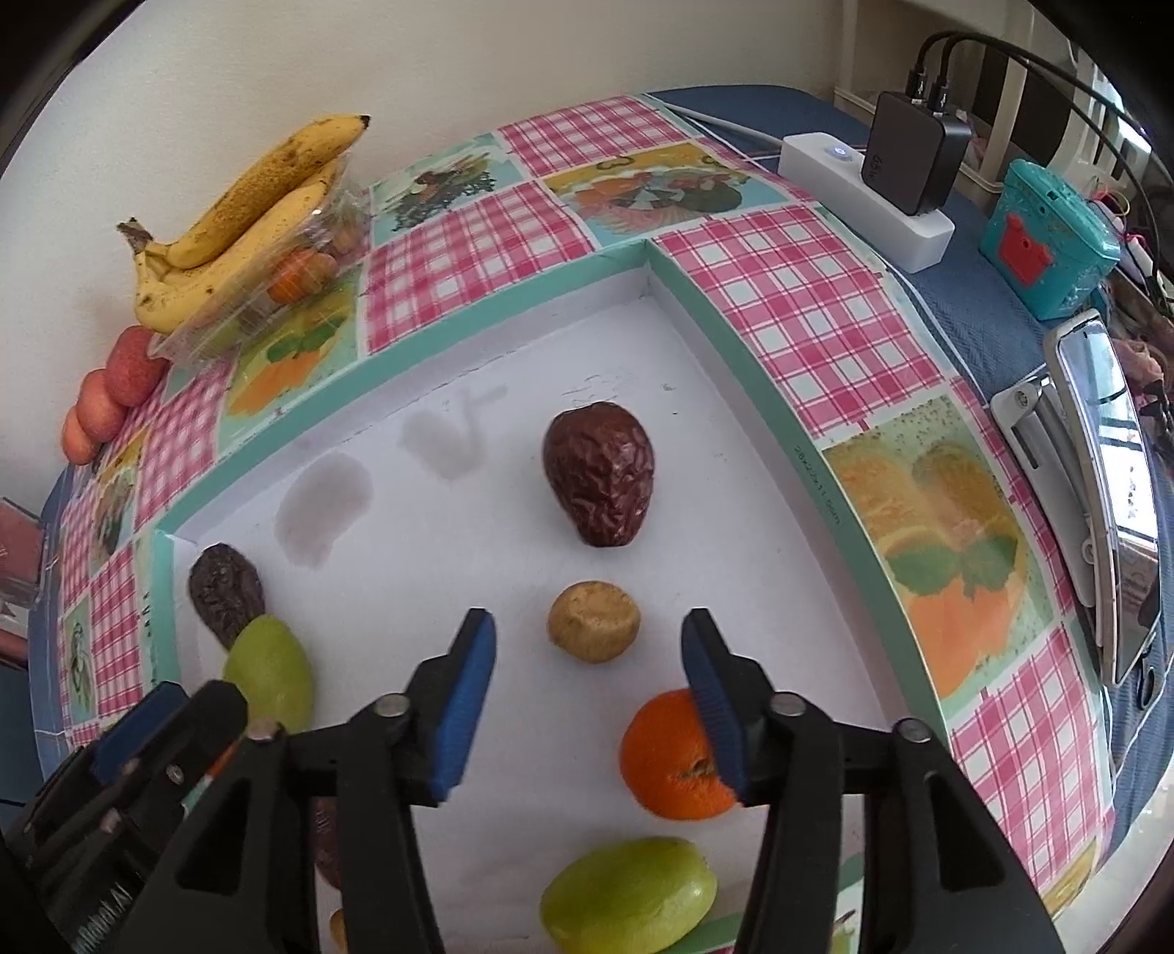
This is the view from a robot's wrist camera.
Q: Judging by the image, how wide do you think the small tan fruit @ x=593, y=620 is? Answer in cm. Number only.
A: 2.5
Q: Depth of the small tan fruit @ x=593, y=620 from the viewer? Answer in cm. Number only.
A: 12.2
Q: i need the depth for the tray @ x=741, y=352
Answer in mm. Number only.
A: 136
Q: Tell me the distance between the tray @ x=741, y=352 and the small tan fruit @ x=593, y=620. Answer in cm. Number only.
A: 9.6
